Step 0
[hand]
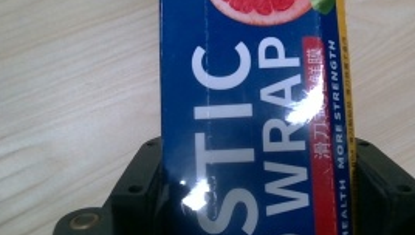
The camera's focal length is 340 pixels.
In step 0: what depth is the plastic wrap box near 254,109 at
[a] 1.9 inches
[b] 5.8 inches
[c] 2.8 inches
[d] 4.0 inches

c

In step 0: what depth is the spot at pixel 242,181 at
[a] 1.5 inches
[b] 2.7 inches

b

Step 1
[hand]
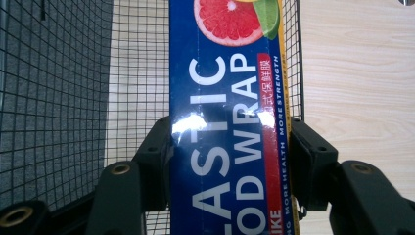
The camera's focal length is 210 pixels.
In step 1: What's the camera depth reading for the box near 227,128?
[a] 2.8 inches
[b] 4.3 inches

a

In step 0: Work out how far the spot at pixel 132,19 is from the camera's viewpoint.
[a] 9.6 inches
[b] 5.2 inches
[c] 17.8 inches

a

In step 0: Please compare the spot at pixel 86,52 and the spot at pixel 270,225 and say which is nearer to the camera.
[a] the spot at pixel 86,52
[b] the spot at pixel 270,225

b

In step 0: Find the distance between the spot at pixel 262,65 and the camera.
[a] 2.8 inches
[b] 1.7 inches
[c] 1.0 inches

a

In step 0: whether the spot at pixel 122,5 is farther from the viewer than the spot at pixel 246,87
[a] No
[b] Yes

b

